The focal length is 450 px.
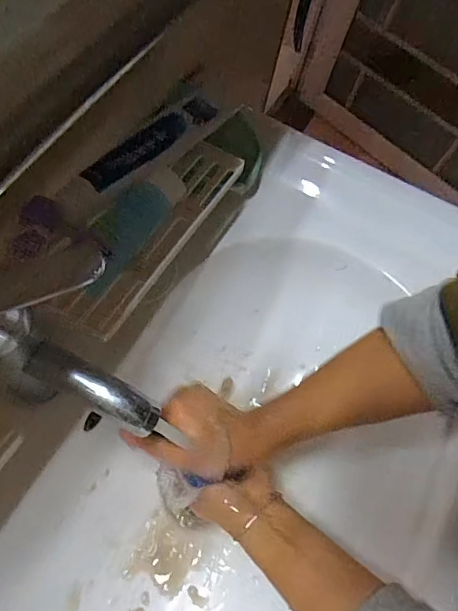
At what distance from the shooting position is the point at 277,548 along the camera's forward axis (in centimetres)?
34.0

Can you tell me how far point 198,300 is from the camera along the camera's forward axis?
0.518 m

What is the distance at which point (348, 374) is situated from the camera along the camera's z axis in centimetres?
35.8

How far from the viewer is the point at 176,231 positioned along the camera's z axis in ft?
1.278

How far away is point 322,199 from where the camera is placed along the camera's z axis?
20.34 inches

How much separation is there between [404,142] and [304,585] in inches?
18.04

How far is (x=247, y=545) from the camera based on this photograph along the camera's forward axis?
0.347 metres

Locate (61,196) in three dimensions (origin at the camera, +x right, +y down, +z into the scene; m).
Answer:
(-0.136, -0.089, 0.349)

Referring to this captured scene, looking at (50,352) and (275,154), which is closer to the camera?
(50,352)

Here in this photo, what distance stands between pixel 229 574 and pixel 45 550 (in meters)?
0.187

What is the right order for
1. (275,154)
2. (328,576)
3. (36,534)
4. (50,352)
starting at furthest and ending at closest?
1. (275,154)
2. (36,534)
3. (328,576)
4. (50,352)

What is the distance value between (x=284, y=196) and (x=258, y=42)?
0.159 meters

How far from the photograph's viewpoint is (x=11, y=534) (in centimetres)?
40.6

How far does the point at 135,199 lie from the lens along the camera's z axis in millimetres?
373

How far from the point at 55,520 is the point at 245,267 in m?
0.331

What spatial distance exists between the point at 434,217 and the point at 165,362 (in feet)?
1.104

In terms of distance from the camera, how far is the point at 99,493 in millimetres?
457

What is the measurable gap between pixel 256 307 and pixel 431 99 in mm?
280

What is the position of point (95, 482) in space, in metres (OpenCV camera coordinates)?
(-0.139, 0.183, 0.455)

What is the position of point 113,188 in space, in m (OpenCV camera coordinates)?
(-0.097, -0.098, 0.363)

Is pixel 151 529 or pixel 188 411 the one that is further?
pixel 151 529

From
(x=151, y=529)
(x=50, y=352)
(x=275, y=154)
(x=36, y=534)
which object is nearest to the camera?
(x=50, y=352)

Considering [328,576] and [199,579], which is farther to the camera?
[199,579]
